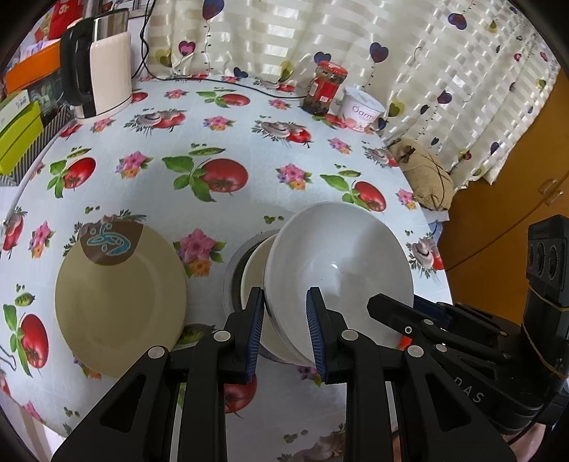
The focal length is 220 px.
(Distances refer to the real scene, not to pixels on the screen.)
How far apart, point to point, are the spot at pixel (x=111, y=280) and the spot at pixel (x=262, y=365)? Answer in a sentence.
The direct distance between the spot at pixel (x=111, y=280) and the spot at pixel (x=262, y=365) works out to 169 mm.
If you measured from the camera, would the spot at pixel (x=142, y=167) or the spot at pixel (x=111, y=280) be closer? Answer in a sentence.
Of the spot at pixel (x=142, y=167) and the spot at pixel (x=111, y=280), nearest the camera position is the spot at pixel (x=111, y=280).
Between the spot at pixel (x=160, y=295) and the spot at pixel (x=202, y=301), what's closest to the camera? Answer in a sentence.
Between the spot at pixel (x=160, y=295) and the spot at pixel (x=202, y=301), the one that comes first in depth is the spot at pixel (x=160, y=295).
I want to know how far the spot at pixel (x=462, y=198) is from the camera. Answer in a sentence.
The picture puts the spot at pixel (x=462, y=198) at a depth of 771 mm.
